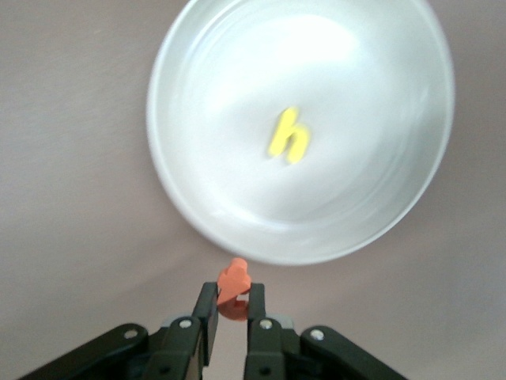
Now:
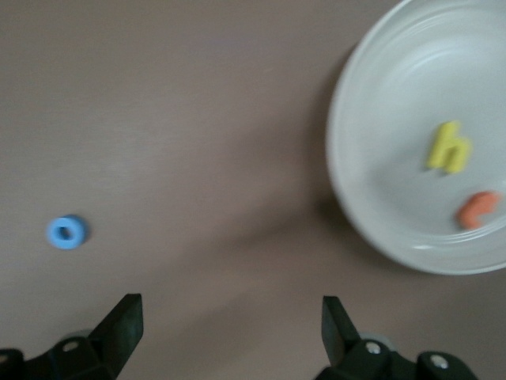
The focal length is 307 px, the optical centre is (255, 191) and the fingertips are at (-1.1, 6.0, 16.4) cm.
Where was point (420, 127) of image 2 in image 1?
[261, 111]
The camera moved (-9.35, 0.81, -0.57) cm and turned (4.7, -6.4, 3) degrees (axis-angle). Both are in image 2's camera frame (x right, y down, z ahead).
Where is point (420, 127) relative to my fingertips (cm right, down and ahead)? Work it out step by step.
Match in image 1: (261, 111)
Lens distortion: small
Without the rotation = (261, 111) rotated by (-4.7, 6.4, -3) degrees = (292, 136)
Parallax in x = 292 - 420 = -128 px
Pixels from centre = 292 - 255 = 37 px
Depth = (focal length * move right - pixels from centre * move ahead) / parallax = (307 * (-9.35) - 37 * (-0.57)) / (-128) = (-2870.45 - (-21.09)) / (-128) = -2849.36 / (-128) = 22.3 cm
Right of the camera = (x - centre x) * depth / focal length = (420 - 255) * 22.3 / 307 = 12.0 cm
Down from the camera = (y - centre y) * depth / focal length = (127 - 191) * 22.3 / 307 = -4.6 cm
From the fingertips = (right, down, depth) - fingertips = (12.0, -4.6, 22.3) - (-1.1, 6.0, 16.4) = (13.1, -10.6, 5.9) cm
Would the fingertips close on that exact spot? no
